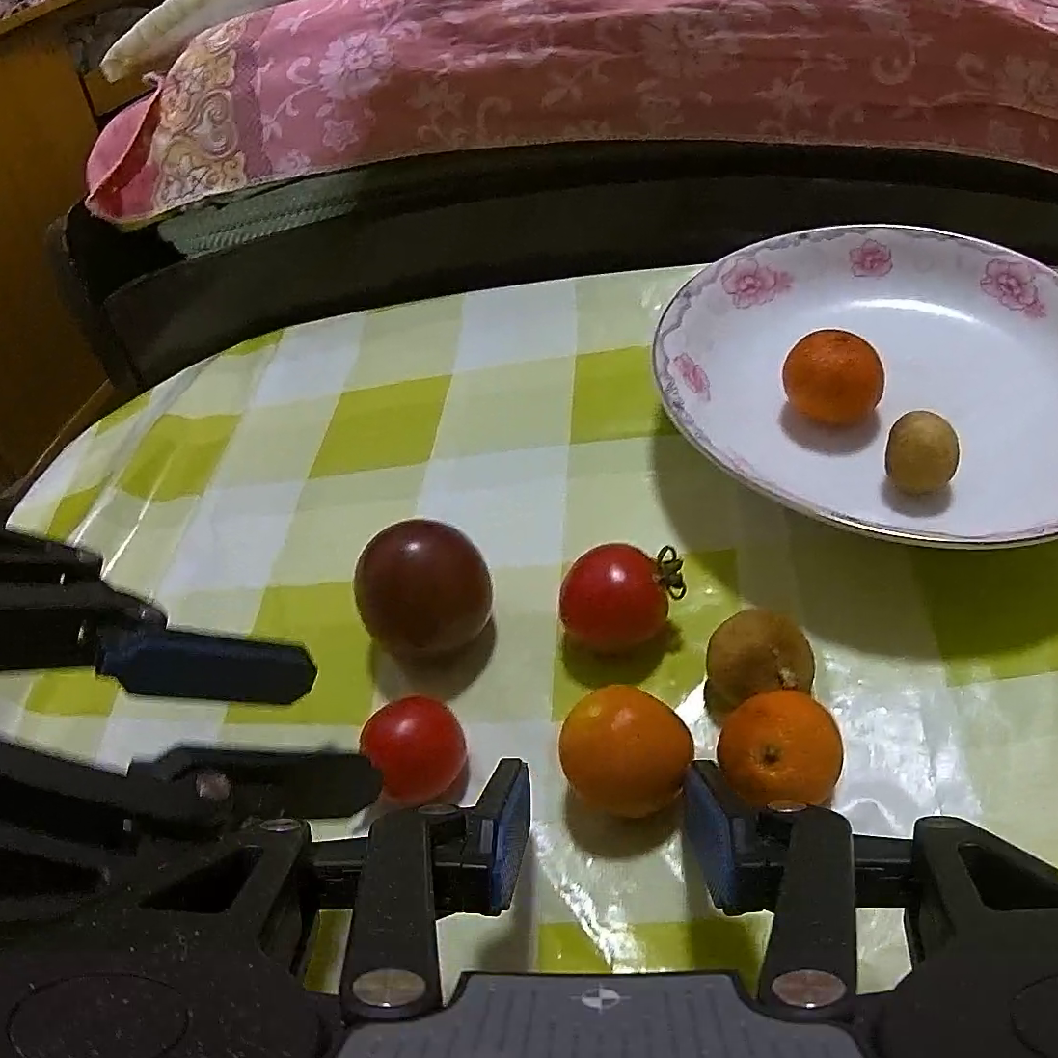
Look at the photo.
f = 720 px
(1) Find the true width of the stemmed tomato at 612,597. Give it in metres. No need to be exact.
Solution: Somewhere near 0.03 metres.
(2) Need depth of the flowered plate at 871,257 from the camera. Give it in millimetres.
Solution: 273 millimetres, roughly.
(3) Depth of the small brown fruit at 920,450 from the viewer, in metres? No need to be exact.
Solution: Maybe 0.20 metres.
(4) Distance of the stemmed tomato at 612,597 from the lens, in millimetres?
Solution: 194 millimetres or so.
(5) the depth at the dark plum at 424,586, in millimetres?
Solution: The dark plum at 424,586 sits about 195 millimetres away.
